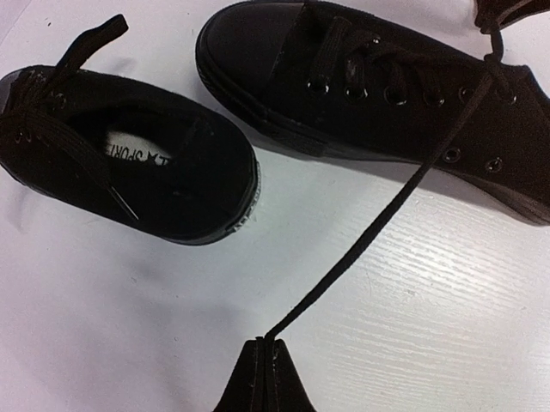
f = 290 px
pixel (400, 36) depth value	119 millimetres.
pixel (321, 31) depth value	117 millimetres.
pixel (235, 337) depth value	140 millimetres.
pixel (392, 294) depth value	133 millimetres.
pixel (451, 29) depth value	156 millimetres.
